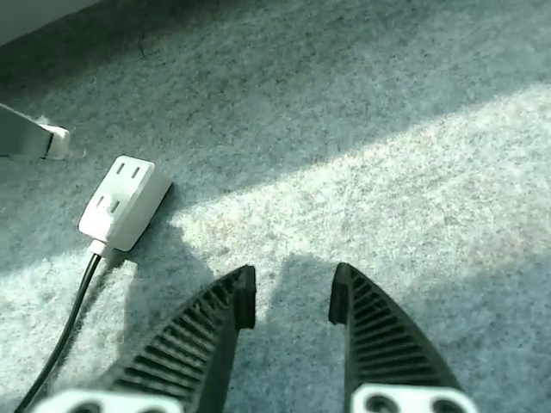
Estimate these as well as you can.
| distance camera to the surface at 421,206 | 18 centimetres |
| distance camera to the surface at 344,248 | 18 centimetres |
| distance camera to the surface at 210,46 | 29 centimetres |
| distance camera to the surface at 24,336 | 21 centimetres |
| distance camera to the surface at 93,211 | 21 centimetres |
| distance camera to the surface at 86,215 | 21 centimetres |
